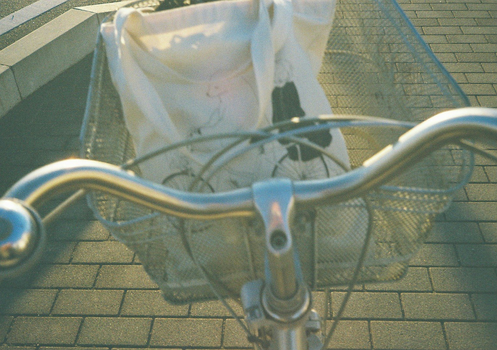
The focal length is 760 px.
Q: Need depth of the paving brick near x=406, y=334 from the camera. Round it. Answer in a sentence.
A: From where the picture was taken, the paving brick near x=406, y=334 is about 210 cm away.
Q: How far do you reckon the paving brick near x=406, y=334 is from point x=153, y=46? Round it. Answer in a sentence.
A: The distance separating the paving brick near x=406, y=334 and point x=153, y=46 is roughly 108 cm.
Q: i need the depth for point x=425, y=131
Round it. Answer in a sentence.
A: Point x=425, y=131 is at a depth of 124 cm.
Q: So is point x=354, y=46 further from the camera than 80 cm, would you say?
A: yes
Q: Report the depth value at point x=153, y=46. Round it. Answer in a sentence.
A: Point x=153, y=46 lies at roughly 161 cm from the camera.
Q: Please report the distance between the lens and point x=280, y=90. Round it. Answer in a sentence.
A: The distance between the lens and point x=280, y=90 is 162 cm.
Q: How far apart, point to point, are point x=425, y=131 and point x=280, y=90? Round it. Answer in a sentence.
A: The estimated distance from point x=280, y=90 to point x=425, y=131 is 45 cm.
